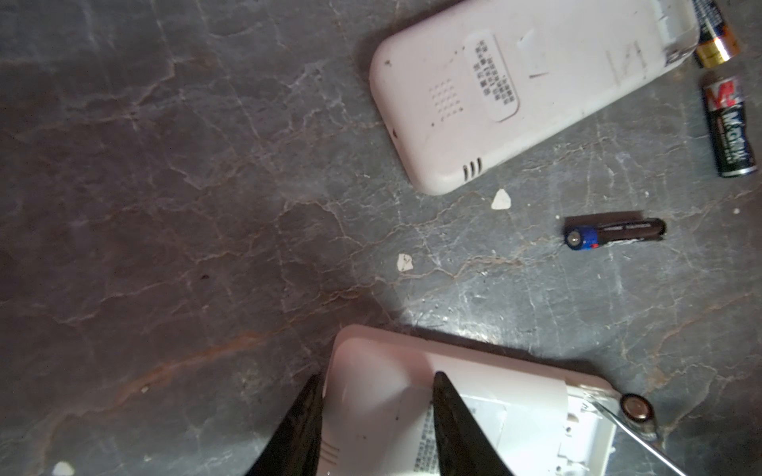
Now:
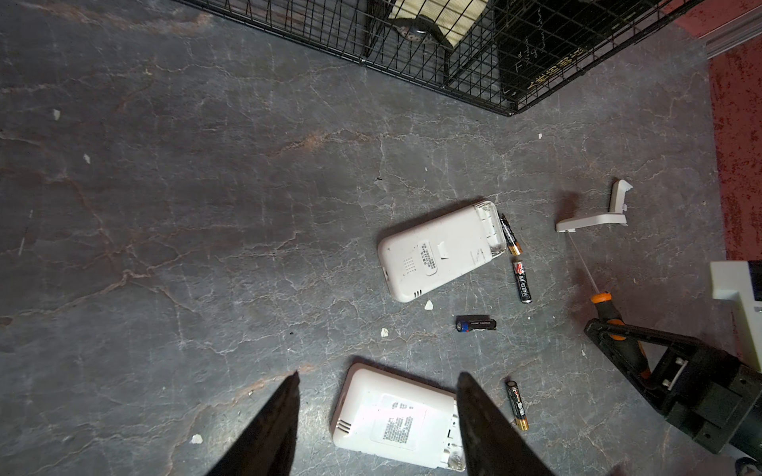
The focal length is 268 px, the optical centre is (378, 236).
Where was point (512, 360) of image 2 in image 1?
[693, 299]
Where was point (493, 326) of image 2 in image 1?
[658, 232]
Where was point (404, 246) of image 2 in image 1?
[428, 51]
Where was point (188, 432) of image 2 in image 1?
[44, 460]
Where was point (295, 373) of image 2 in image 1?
[227, 349]
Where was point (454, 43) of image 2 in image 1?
out of view
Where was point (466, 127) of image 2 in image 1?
out of view
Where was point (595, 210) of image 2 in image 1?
out of view
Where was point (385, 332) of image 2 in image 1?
[406, 262]
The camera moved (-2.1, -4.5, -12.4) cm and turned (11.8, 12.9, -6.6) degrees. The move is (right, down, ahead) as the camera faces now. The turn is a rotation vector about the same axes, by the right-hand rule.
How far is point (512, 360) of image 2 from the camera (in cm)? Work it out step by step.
Match in image 1: (693, 299)
Lens distortion: small, but non-square pixels can throw off triangulation
Depth by eye: about 27.6 cm
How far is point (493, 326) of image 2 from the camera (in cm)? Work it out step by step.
Match in image 1: (658, 232)
Lens distortion: small
Corrected for the turn = (658, 232) rotated by (-11.8, -12.9, 6.6) degrees = (556, 308)
Shift in x = 556 - 493 = 63 px
Pixels from centre = 556 - 378 = 178 px
Depth = (focal length * move right - pixels from centre * move ahead) / shift = (268 * (-2.1) - 178 * (-12.4)) / 63 = (-562.8 - (-2207.2)) / 63 = 1644.4 / 63 = 26.1 cm
